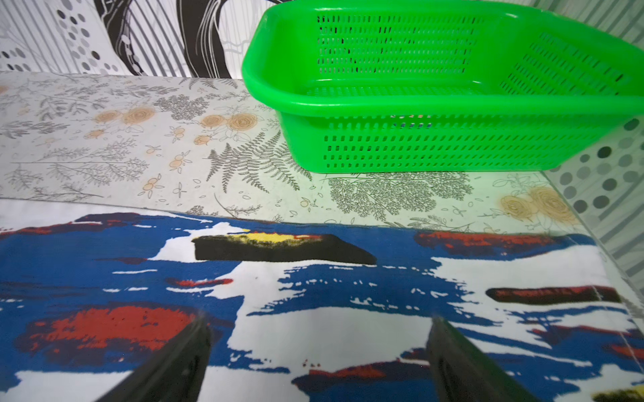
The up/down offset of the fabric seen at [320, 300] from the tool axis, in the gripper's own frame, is 4.9 centimeters down.
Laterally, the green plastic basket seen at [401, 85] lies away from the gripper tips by 12.9 centimeters to the right.
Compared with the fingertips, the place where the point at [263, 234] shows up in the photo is higher.
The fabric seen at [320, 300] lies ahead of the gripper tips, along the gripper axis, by 5.7 centimeters.
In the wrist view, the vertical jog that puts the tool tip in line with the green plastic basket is 8.0 centimeters up.
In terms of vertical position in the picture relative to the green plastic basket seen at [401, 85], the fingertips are further down.
